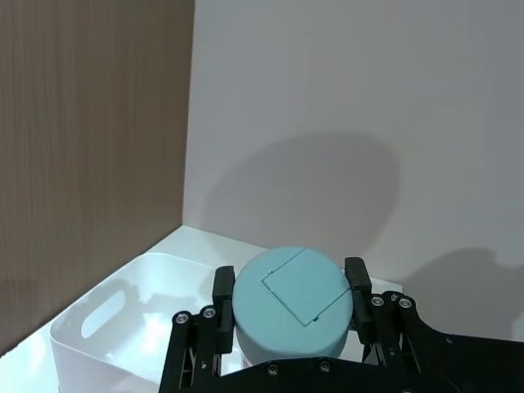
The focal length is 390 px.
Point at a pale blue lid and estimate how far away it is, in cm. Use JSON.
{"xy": [291, 293], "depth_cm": 16.5}
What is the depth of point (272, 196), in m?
0.81
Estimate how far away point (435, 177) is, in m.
0.70
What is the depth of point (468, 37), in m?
0.63
